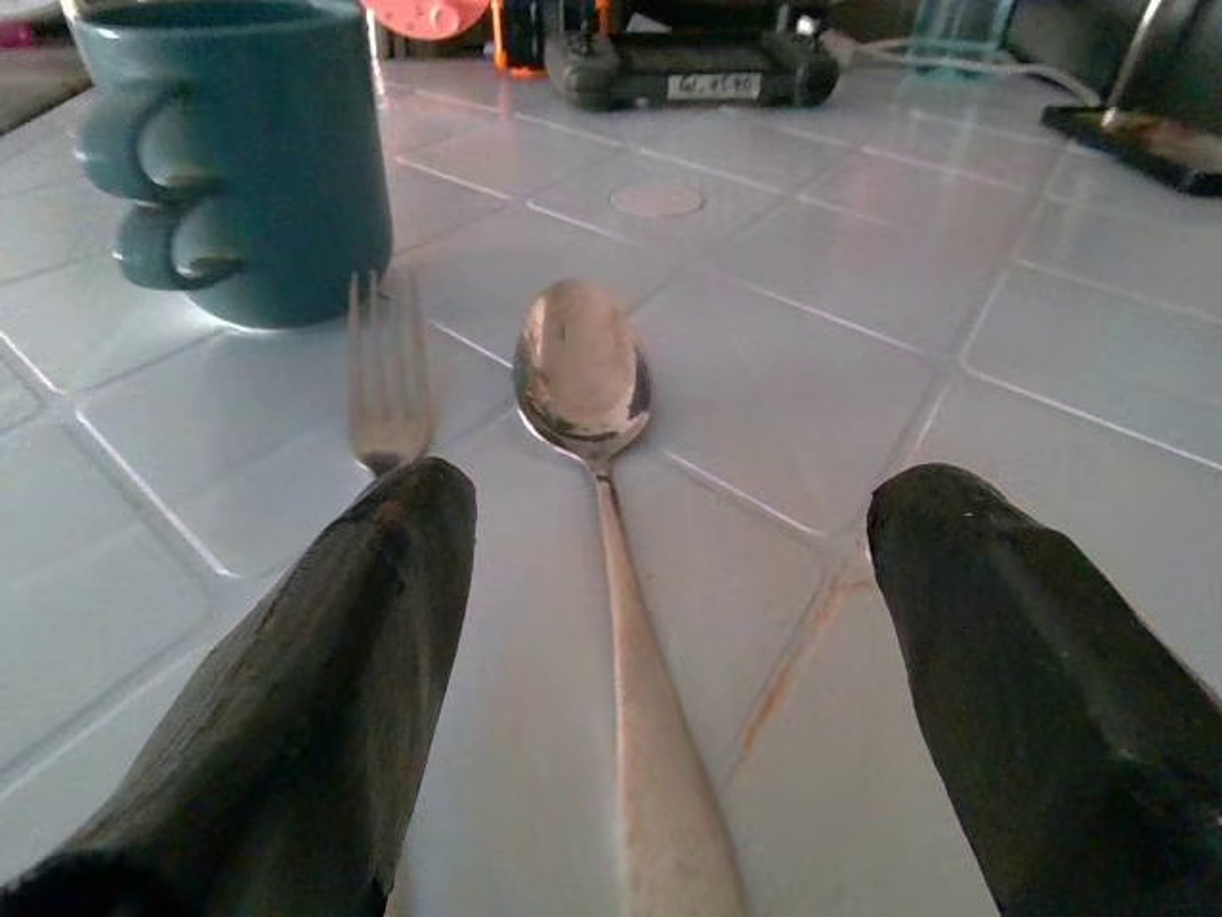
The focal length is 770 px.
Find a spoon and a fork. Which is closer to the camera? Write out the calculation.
Spoon: pixel (592, 411), depth ≈ 21.6 cm
Fork: pixel (388, 373), depth ≈ 24.0 cm
Compare the depths: 21.6 < 24.0
Closer: spoon
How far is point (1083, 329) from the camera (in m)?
0.279
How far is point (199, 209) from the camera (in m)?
0.224
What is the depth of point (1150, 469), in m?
0.214
